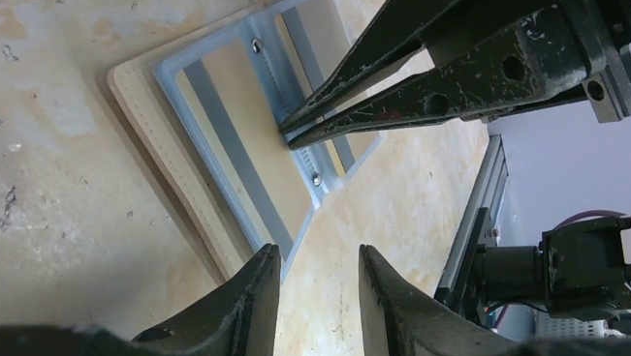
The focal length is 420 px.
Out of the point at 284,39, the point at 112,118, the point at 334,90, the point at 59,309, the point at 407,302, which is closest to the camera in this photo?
the point at 407,302

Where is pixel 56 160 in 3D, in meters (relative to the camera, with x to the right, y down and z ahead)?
(-0.073, -0.005, 0.118)

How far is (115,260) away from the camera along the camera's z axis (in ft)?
0.421

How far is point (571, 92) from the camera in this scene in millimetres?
140

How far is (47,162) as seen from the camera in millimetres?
116

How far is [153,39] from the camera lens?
151 mm

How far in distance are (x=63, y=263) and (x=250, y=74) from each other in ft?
0.330

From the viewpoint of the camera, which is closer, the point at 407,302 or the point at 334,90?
the point at 407,302

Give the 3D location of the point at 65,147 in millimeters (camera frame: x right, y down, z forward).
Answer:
(-72, -9, 120)

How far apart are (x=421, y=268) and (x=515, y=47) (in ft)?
0.838

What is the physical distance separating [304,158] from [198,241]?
71mm

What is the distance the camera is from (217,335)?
2.77 inches

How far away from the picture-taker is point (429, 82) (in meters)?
0.142

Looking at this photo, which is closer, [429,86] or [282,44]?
[429,86]

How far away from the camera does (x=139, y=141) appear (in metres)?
0.140

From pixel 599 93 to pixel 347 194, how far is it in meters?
0.151

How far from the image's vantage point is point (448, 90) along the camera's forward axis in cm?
13.8

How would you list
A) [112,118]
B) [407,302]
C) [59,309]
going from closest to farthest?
1. [407,302]
2. [59,309]
3. [112,118]

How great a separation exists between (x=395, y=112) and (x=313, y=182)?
0.227ft

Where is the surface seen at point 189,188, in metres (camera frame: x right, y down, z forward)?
(-0.044, 0.004, 0.147)

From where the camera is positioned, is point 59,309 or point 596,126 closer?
point 59,309

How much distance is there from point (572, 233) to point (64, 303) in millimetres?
423

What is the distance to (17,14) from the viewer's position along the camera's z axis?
11.5cm
